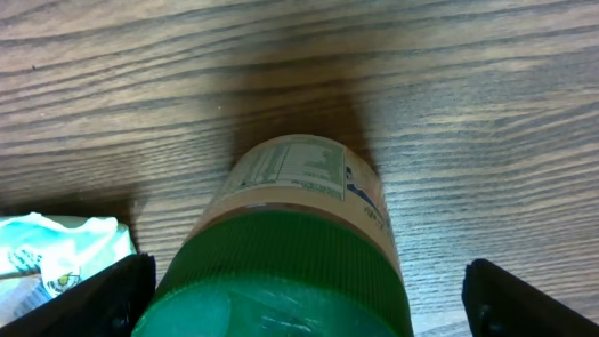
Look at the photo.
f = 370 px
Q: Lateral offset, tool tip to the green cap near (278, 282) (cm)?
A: 0.5 centimetres to the left
